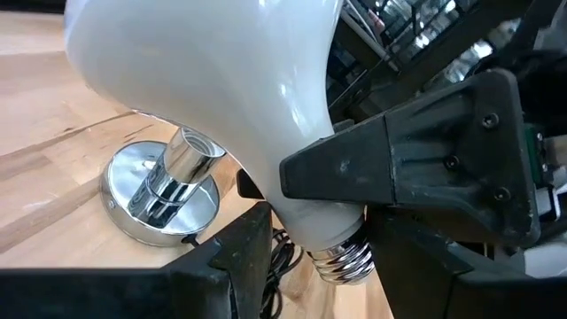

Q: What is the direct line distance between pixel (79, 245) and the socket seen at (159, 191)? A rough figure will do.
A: approximately 0.06 m
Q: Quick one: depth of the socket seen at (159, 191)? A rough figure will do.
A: approximately 0.23 m
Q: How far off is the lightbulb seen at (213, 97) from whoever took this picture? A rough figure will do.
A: approximately 0.10 m
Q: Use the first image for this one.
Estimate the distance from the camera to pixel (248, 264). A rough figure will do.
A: approximately 0.07 m
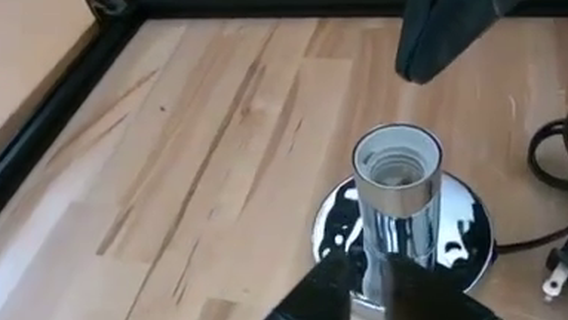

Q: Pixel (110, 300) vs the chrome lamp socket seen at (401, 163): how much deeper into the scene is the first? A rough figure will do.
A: approximately 0.07 m
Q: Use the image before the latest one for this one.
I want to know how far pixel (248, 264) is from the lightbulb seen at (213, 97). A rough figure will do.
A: approximately 0.06 m
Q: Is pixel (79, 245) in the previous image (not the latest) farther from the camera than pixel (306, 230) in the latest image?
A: nope
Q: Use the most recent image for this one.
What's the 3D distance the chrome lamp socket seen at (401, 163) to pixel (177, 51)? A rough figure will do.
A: approximately 0.30 m
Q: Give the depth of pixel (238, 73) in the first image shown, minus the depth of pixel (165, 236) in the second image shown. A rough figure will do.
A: -0.22 m
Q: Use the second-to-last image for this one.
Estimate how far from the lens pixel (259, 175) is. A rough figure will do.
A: approximately 0.11 m
